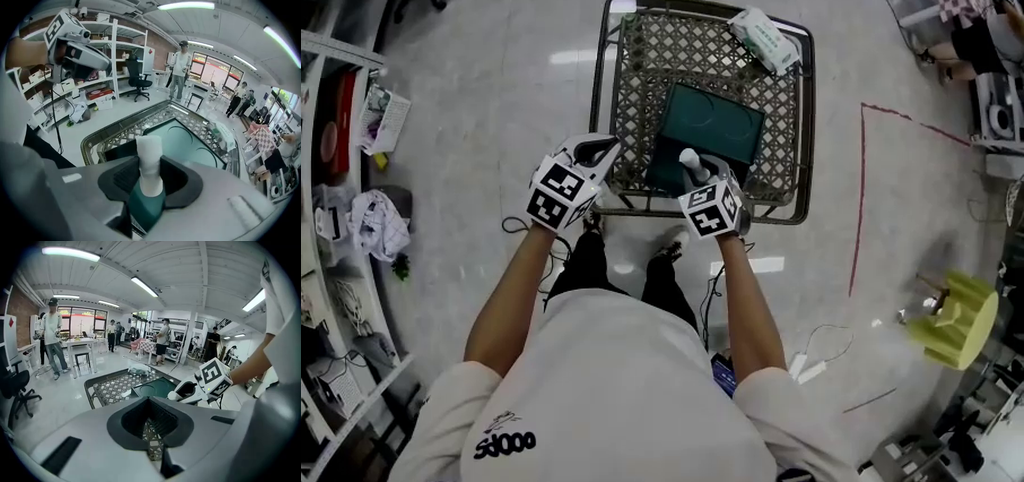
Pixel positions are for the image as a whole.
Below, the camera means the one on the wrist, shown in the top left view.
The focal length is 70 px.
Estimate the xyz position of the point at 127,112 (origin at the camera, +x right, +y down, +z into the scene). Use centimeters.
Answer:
(-46.9, -16.2, 144.3)

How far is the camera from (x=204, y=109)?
7.016ft

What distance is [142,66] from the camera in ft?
6.04

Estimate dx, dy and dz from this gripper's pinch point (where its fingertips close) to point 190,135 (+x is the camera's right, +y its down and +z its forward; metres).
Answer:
(0.134, -0.004, 0.102)

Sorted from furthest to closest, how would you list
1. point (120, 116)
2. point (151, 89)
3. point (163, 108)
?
1. point (151, 89)
2. point (120, 116)
3. point (163, 108)

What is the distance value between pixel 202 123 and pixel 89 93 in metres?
2.14

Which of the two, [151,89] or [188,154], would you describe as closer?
[188,154]

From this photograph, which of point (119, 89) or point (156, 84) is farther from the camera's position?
point (156, 84)

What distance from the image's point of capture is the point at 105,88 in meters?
1.64

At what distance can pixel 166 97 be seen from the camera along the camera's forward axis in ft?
7.55

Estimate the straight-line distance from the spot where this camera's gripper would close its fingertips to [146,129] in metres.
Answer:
0.10

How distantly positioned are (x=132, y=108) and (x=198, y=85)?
1540 mm

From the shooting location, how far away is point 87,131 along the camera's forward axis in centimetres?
93.9

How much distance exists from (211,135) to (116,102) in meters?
1.90

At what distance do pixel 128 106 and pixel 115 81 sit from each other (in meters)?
0.72

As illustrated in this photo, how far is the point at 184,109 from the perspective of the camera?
47.1cm

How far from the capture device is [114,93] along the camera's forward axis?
1.49 m

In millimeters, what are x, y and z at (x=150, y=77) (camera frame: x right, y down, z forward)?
(7, -1694, 2511)

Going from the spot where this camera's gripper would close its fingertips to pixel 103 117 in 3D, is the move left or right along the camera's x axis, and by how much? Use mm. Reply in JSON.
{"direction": "left", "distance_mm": 905}

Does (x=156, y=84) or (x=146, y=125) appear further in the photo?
(x=156, y=84)

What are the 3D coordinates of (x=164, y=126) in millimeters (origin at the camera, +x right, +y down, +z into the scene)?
(45, 20, 221)

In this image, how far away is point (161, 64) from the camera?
316.3 cm

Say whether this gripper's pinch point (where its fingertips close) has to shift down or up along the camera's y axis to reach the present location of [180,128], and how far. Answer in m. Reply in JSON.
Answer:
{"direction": "up", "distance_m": 0.026}

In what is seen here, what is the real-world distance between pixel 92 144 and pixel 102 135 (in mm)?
57

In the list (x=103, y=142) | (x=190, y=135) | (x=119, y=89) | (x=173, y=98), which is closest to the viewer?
(x=190, y=135)

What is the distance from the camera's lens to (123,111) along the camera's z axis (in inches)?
56.68

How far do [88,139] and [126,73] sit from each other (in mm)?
1934
